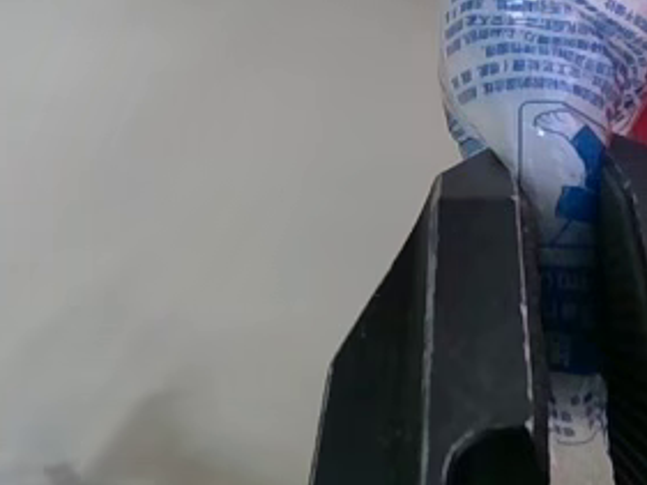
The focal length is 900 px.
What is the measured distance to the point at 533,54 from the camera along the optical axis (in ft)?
0.288

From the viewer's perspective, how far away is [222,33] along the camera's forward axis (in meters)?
0.147

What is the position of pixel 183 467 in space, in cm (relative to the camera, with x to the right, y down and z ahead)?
(-2.0, 3.2, 13.7)

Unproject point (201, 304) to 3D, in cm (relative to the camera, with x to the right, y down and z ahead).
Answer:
(-1.8, 0.9, 14.1)

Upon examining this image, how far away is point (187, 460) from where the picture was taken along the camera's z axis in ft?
0.450

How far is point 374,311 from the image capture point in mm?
73

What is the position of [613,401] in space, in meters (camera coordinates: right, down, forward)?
(0.025, 0.014, 0.076)

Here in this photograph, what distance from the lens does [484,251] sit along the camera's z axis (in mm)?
72

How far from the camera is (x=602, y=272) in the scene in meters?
0.083

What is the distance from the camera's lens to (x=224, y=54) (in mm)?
146

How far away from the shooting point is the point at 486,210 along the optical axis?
7.8 cm

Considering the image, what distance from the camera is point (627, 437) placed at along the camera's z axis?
7.1cm
